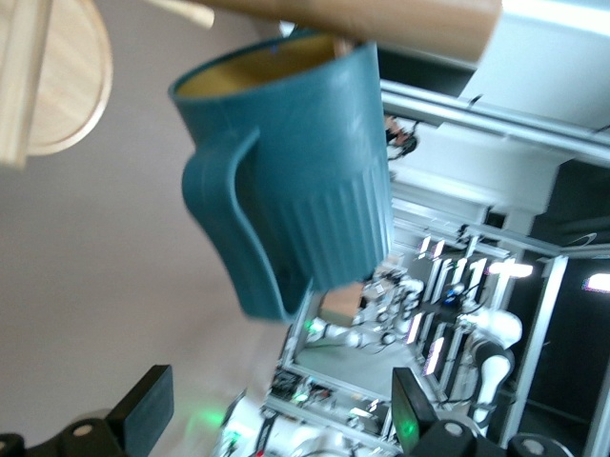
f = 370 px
Point the gripper at the cup: going by the camera picture, up or down? -> up
Side offset from my fingertips to the cup? I need it in centimeters. -> right by 0.4 centimetres
